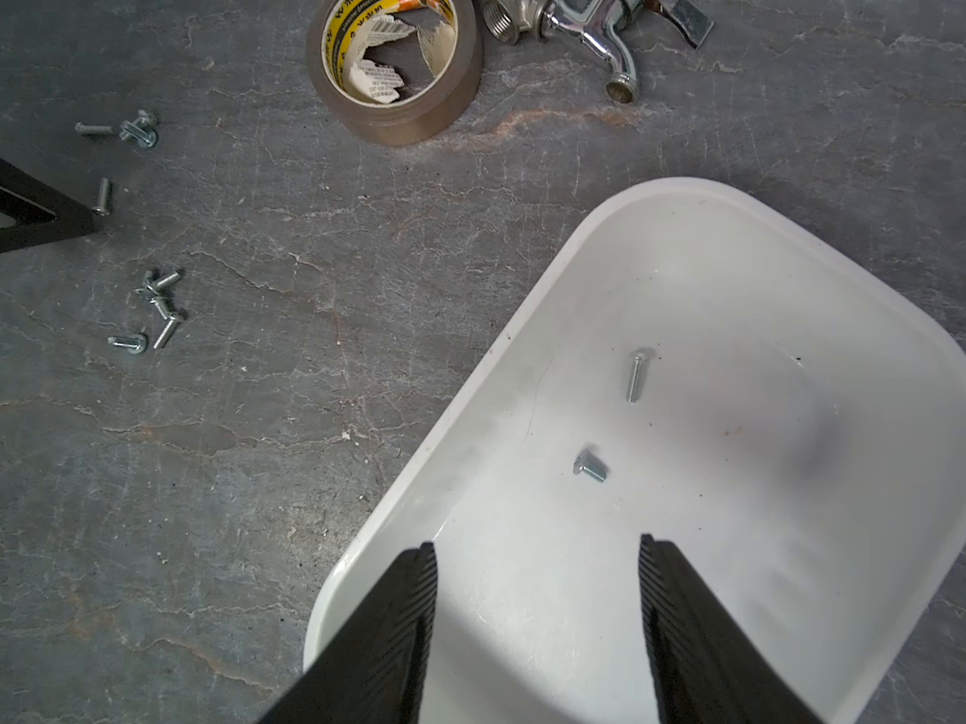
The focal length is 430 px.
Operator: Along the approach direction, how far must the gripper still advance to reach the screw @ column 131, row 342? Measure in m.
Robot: Roughly 0.15 meters
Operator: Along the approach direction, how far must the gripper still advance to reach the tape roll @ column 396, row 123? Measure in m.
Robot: Roughly 0.19 meters
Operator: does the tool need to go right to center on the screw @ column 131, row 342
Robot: No
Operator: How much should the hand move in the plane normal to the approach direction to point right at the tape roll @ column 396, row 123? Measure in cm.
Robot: Left: 8 centimeters, up: 8 centimeters
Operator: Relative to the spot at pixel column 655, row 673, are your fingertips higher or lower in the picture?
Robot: Higher
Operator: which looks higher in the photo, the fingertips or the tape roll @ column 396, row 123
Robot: The tape roll @ column 396, row 123
